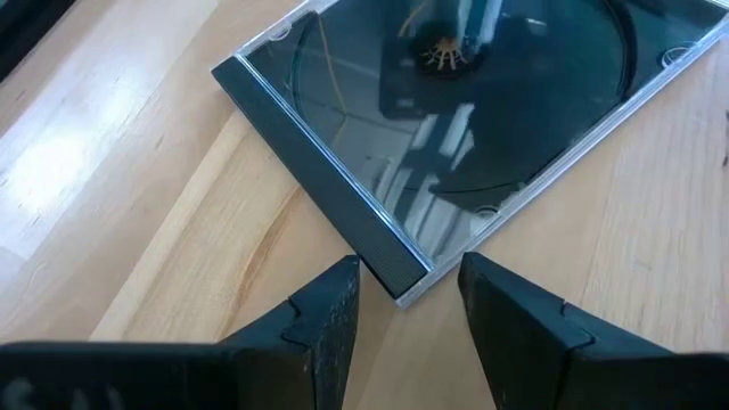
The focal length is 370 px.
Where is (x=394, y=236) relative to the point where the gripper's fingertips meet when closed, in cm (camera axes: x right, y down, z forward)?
(-0.1, -1.0, 0.9)

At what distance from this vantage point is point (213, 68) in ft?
0.516

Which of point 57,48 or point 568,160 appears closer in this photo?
point 568,160

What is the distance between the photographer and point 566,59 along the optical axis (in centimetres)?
13.5

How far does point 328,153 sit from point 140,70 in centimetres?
11.0

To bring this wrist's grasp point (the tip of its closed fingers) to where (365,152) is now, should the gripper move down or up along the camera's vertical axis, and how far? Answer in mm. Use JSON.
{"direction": "up", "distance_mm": 40}

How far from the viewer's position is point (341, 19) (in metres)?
0.158

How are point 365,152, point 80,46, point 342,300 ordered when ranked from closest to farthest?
point 342,300 < point 365,152 < point 80,46

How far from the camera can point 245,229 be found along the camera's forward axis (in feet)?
0.428

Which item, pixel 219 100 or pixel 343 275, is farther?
pixel 219 100

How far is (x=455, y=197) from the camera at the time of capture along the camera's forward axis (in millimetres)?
121

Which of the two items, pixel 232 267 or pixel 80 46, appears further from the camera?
pixel 80 46

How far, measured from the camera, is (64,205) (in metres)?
0.147

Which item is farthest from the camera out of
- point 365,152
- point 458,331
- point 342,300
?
point 365,152

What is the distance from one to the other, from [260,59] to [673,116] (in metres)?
0.154

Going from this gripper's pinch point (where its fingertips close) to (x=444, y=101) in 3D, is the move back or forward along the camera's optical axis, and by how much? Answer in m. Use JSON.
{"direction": "forward", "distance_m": 0.026}

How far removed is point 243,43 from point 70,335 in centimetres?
13.2

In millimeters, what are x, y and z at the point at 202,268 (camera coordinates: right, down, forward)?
(-58, 20, 128)

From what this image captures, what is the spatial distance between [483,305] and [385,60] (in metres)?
0.103

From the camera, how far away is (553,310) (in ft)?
0.229

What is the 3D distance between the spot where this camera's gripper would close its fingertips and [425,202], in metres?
0.026

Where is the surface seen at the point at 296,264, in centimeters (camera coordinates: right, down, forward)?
(-2.4, 1.8, 12.3)

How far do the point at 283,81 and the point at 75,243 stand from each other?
101 mm

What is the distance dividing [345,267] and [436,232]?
0.035 m

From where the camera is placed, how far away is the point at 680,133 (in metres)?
0.118

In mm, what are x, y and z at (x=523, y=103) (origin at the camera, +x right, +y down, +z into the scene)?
(55, -38, 131)

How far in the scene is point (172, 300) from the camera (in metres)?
0.125
